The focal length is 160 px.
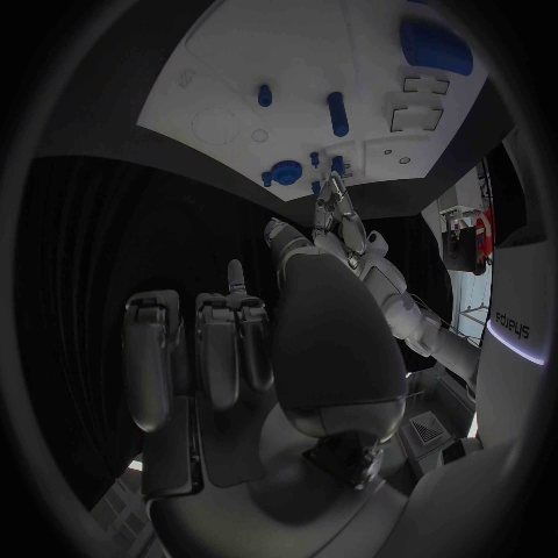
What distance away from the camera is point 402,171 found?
0.775 feet

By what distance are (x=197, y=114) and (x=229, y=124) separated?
4.4cm

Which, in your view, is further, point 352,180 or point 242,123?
point 352,180

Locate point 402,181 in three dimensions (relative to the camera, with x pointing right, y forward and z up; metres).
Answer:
(0.323, 0.288, 0.196)

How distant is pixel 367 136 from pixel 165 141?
301mm

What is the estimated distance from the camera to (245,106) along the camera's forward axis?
13.6 cm

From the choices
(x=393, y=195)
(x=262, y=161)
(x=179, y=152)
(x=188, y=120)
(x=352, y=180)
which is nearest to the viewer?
(x=188, y=120)

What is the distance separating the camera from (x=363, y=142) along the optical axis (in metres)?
0.190

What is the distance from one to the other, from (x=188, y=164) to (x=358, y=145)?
0.960 feet

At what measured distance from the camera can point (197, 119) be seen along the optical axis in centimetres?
13.7

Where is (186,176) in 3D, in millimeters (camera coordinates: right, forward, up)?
(-177, 255, 163)

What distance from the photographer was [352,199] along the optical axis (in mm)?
439

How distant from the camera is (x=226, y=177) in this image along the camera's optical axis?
11.48 inches

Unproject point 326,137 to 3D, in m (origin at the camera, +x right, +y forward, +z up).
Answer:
(0.077, 0.192, 0.170)

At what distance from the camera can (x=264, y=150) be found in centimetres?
21.9

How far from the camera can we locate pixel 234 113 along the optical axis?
0.143 metres

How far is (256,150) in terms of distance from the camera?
0.217 metres

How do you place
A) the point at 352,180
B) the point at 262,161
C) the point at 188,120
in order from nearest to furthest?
1. the point at 188,120
2. the point at 262,161
3. the point at 352,180

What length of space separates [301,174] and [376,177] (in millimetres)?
179

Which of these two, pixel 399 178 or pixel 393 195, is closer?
pixel 399 178

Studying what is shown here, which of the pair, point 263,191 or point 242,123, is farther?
point 263,191

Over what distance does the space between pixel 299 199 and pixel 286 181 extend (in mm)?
177

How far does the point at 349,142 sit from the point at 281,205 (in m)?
0.309
